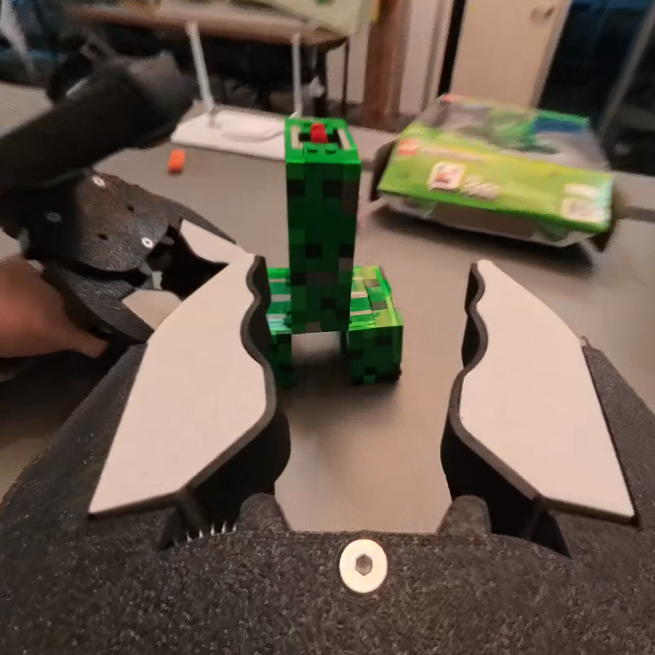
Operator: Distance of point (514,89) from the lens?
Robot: about 318.1 cm
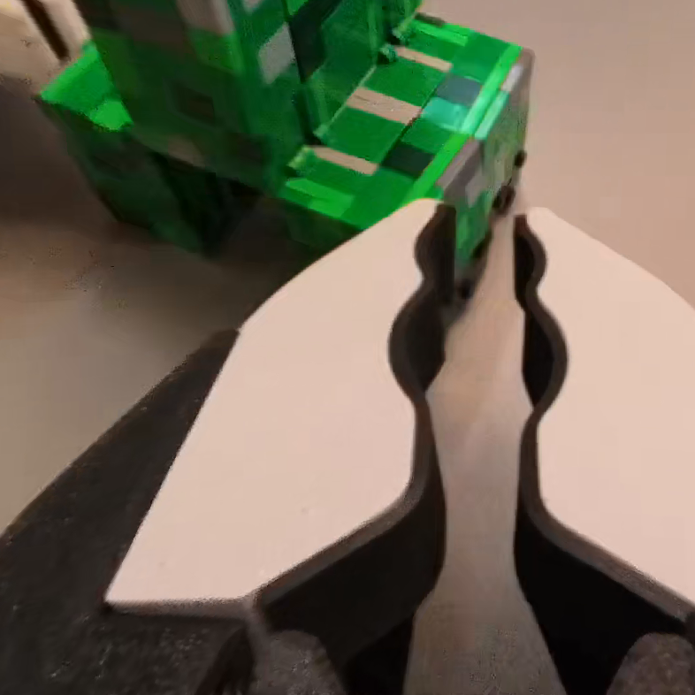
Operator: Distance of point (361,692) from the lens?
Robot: about 15.6 cm
